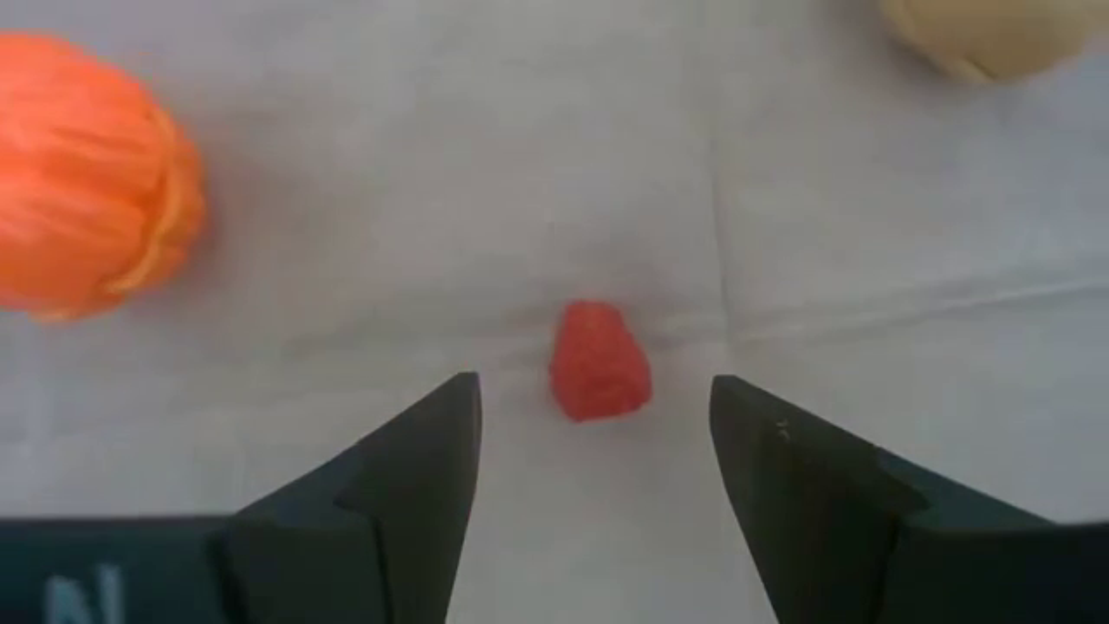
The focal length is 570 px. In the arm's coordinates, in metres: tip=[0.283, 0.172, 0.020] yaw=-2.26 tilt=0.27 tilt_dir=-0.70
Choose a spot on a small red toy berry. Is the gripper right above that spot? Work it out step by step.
Small red toy berry: pixel (600, 361)
Where the gripper would land: (601, 388)
Error right in the image ≈ 0.000 m
Error up in the image ≈ 0.005 m
Image right, in the arm's axes = (cos(yaw), sin(yaw)) = (cos(-2.26), sin(-2.26)) = (-0.636, -0.772)
Image up, in the arm's axes = (-sin(yaw), cos(yaw)) = (0.772, -0.636)
Move = error right · image right + error up · image up = 0.000 · (-0.636, -0.772) + 0.005 · (0.772, -0.636) = (0.004, -0.003) m
Goal = tip + move = (0.283, 0.172) + (0.004, -0.003) = (0.287, 0.169) m
Distance to move = √(0.004² + (-0.003)²) = 0.005 m
Lined up (within 0.02 m)? 0.005 < 0.02, so yes
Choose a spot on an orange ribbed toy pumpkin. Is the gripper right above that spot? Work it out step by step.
Orange ribbed toy pumpkin: pixel (84, 175)
Where the gripper would land: (601, 388)
Error right in the image ≈ -0.090 m
Error up in the image ≈ 0.041 m
Image right, in the arm's axes = (cos(yaw), sin(yaw)) = (cos(-2.26), sin(-2.26)) = (-0.636, -0.772)
Image up, in the arm's axes = (-sin(yaw), cos(yaw)) = (0.772, -0.636)
Move = error right · image right + error up · image up = -0.090 · (-0.636, -0.772) + 0.041 · (0.772, -0.636) = (0.089, 0.043) m
Goal = tip + move = (0.283, 0.172) + (0.089, 0.043) = (0.372, 0.215) m
Distance to move = √(0.089² + 0.043²) = 0.099 m
Lined up (within 0.02 m)? 0.099 ≥ 0.02, so no
